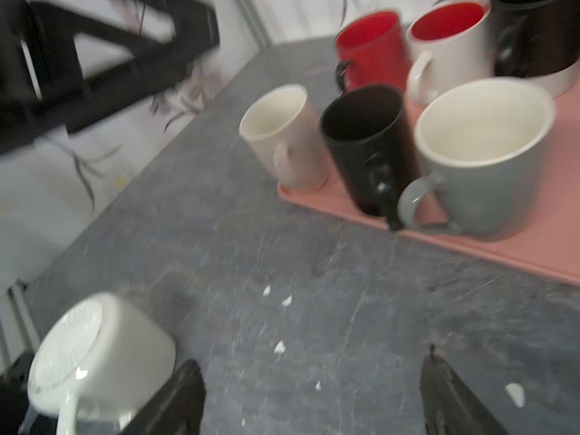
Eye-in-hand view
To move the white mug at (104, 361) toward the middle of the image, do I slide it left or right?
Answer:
right
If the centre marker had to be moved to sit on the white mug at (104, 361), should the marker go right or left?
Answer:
left
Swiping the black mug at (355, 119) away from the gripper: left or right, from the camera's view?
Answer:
right
